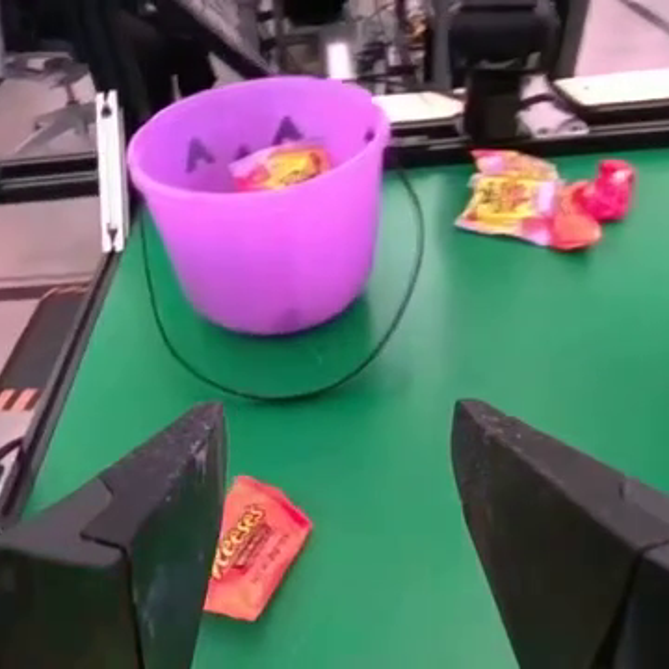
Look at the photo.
Please work out how wide the purple bucket at (x=272, y=248) is.

14.6 centimeters

How far does the camera sit from the orange packet at (x=264, y=523)?

32.4 centimeters

Let me know the depth of the purple bucket at (x=272, y=248).

36.6 centimeters

